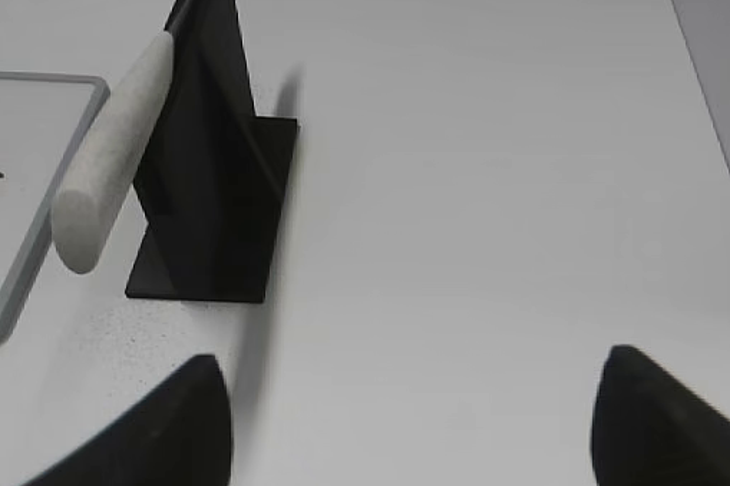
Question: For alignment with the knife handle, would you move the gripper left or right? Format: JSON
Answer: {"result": "left"}

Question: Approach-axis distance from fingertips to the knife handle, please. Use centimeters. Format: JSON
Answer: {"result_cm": 15.0}

